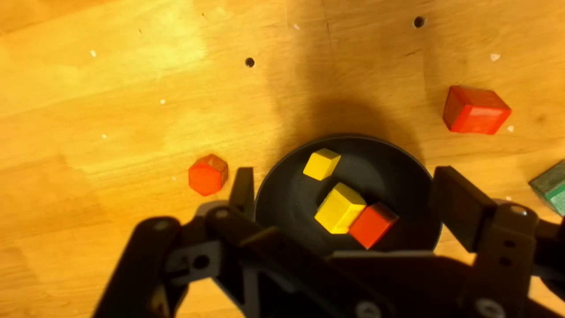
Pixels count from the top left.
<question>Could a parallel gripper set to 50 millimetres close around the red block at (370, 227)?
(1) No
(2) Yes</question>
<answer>2</answer>
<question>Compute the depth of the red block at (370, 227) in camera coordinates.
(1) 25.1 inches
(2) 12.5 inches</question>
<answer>2</answer>
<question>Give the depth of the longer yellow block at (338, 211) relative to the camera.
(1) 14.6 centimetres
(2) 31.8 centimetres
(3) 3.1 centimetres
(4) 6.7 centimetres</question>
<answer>2</answer>
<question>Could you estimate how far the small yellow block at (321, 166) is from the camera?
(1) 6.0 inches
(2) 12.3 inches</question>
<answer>2</answer>
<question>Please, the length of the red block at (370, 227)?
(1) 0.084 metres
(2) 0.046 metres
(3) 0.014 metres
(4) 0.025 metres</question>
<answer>2</answer>
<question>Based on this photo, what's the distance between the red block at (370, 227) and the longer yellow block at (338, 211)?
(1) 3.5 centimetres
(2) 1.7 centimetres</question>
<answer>1</answer>
